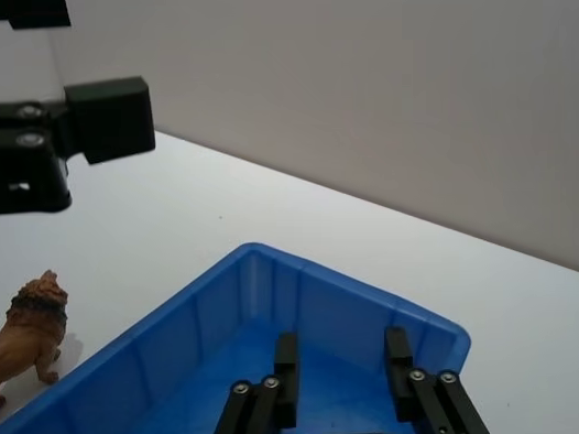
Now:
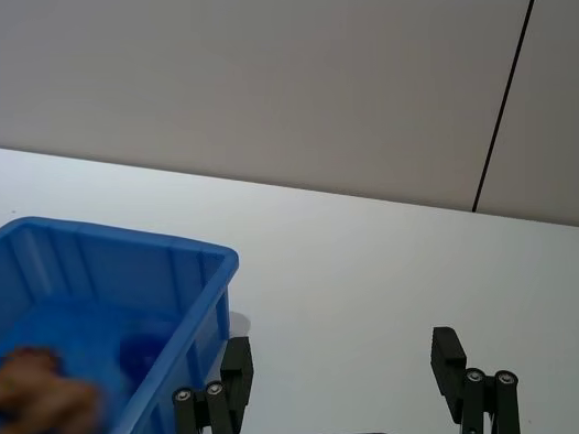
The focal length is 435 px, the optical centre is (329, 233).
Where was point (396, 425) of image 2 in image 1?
out of view
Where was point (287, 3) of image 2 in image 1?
[541, 48]
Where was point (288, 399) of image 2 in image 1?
out of view
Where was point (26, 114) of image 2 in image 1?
[240, 120]
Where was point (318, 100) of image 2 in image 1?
[546, 155]
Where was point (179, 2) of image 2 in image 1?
[418, 35]
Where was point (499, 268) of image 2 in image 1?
out of view
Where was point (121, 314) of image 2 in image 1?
[319, 357]
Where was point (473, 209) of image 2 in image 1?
out of view
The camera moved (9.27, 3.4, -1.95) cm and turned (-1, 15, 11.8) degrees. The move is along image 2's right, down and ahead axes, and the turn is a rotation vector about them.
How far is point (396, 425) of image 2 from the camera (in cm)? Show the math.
In image 1: out of view, so can't triangulate
Estimated depth ≈ 29.3 cm
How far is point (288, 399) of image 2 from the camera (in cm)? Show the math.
In image 1: out of view, so can't triangulate
Estimated depth ≈ 30.3 cm
